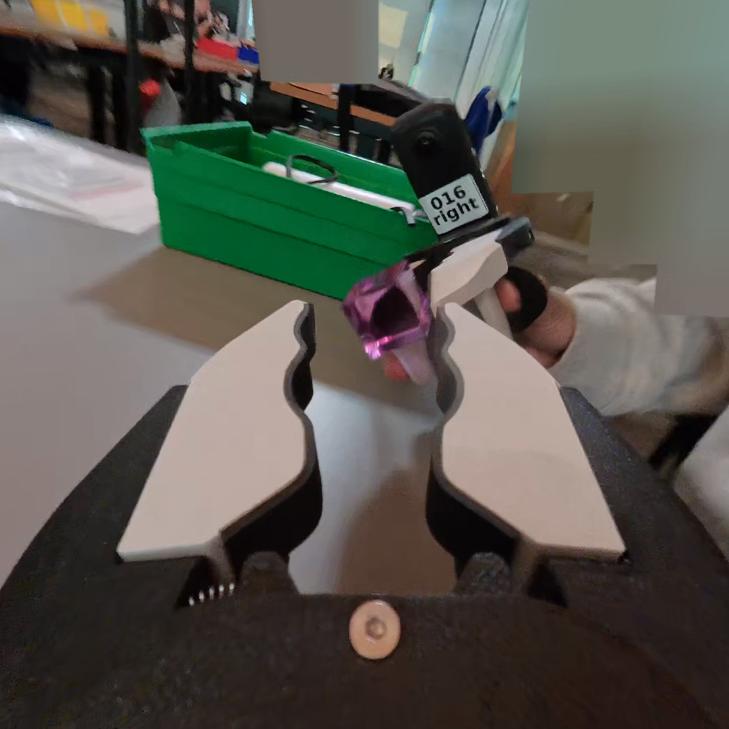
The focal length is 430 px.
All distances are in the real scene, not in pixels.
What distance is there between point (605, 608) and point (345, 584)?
164mm

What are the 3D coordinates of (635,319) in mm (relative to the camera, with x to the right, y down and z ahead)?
(199, -33, 305)

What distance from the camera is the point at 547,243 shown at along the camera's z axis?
3.971m

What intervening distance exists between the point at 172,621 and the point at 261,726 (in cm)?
1.6

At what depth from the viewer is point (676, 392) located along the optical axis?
32.1cm

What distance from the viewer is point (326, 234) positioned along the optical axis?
38.2 cm

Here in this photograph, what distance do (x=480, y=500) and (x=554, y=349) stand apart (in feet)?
0.822

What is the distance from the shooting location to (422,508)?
0.243 meters

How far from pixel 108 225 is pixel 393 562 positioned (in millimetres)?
424

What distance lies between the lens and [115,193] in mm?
508

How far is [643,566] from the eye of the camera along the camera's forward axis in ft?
0.198

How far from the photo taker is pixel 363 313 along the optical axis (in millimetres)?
156

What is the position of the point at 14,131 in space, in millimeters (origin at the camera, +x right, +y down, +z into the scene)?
(-484, -326, 603)

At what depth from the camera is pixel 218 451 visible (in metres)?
0.080

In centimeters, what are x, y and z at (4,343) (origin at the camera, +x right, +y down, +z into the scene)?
(-21.9, -1.4, 27.5)

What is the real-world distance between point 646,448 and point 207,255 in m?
0.430

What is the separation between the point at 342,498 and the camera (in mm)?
238
